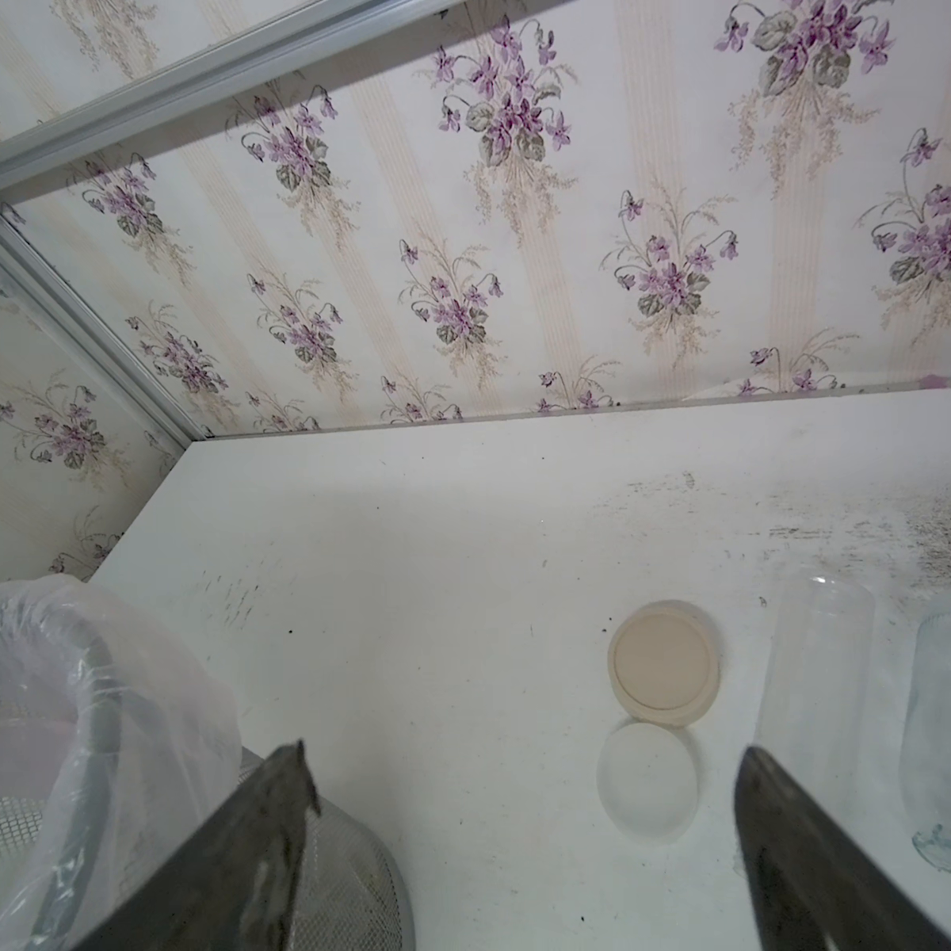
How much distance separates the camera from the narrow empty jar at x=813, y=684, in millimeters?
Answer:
370 mm
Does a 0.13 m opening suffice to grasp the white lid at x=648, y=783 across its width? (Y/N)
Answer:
Y
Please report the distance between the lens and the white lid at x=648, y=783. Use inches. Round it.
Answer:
14 in
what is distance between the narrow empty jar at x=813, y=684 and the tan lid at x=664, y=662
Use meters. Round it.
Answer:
0.10 m
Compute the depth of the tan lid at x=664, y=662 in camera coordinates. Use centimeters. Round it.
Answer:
40 cm
